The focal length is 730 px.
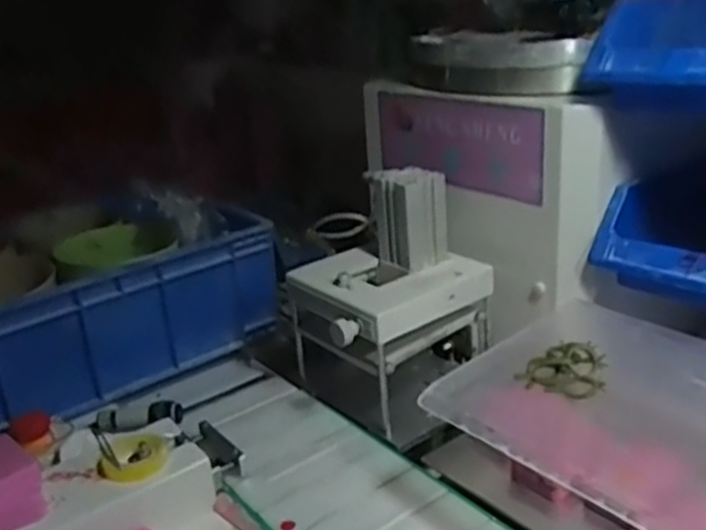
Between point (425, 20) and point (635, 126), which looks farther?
point (425, 20)

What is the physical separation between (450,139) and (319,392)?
0.256 metres

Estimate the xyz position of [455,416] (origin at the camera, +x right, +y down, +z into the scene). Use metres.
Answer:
(0.064, 0.095, 0.455)

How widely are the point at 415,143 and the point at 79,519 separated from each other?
0.414m

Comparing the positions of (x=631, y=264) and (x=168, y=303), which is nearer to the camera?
(x=631, y=264)

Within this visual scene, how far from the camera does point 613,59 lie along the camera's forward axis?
1.684 ft

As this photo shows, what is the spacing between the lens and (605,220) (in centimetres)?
56.7

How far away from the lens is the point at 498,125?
1.958 ft

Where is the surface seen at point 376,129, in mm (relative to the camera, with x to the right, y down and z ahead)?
(23, -133, 715)

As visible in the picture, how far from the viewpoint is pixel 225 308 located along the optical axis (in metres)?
0.722

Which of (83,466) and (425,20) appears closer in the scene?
(83,466)

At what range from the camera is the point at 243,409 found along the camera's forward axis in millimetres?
645

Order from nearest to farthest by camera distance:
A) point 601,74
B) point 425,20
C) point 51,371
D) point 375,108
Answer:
point 601,74 < point 51,371 < point 375,108 < point 425,20

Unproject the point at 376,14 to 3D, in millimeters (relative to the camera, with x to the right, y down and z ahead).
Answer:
(36, -390, 1139)

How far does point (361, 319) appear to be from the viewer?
56.1cm

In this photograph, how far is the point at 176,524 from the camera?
0.508m

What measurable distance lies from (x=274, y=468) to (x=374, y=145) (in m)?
0.333

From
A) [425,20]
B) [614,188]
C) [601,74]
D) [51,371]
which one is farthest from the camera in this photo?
[425,20]

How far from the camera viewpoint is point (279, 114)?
1376 mm

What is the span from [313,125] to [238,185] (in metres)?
0.179

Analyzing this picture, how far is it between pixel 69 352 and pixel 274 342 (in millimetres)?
206

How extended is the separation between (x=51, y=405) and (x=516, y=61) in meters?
0.496

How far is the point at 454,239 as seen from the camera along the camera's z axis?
0.671 m
